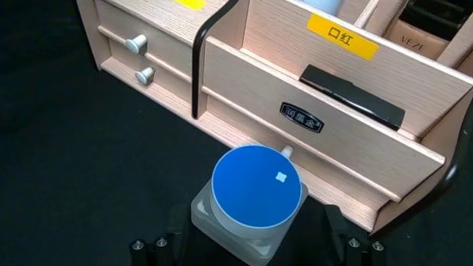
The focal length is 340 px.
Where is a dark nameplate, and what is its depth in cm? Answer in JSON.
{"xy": [302, 117], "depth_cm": 21.4}
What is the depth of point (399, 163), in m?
0.19
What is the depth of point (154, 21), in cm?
23.5
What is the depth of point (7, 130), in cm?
25.9
